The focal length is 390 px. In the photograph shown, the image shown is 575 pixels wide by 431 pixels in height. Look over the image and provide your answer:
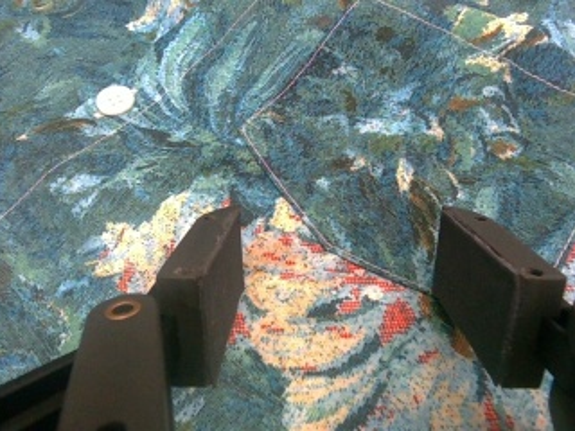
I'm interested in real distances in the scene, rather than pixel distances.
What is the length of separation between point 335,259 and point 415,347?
0.03 meters

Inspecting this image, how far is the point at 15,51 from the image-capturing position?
16.0 cm

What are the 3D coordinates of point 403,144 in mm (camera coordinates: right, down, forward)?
(39, -24, 128)

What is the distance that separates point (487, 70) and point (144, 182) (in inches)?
4.90

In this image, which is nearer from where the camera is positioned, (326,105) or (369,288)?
(369,288)

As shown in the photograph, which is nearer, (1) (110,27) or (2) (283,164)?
(2) (283,164)

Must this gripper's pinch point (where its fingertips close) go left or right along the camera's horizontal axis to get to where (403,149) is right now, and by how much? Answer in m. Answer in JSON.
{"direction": "right", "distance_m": 0.024}

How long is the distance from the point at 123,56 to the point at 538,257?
0.16m

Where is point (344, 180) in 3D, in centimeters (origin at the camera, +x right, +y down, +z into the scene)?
(1.8, -1.1, 12.4)

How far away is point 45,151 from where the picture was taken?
0.13m

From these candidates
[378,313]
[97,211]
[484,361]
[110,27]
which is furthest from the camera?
[110,27]

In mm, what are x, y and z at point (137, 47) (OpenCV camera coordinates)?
(-59, -67, 157)

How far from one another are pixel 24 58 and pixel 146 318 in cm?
14.6

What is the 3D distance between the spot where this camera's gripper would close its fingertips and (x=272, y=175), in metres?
0.03

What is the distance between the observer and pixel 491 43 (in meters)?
0.14

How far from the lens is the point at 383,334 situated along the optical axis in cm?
10.0

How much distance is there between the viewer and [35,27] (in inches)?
6.57

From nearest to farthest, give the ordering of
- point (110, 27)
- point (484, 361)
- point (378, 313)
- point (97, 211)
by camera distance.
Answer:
point (484, 361)
point (378, 313)
point (97, 211)
point (110, 27)

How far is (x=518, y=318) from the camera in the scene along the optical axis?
0.07m

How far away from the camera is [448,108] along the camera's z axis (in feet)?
0.43

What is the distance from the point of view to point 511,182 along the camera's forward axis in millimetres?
120

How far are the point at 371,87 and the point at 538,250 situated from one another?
0.254 feet

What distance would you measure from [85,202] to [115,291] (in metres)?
0.03

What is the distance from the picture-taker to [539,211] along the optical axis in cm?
11.4

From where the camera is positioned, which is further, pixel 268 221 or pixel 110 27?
pixel 110 27

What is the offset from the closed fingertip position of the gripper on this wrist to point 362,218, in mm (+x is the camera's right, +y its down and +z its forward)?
(8, -6, 5)

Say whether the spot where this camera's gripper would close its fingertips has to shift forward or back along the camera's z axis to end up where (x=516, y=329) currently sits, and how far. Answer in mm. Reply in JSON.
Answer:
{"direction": "back", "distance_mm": 45}
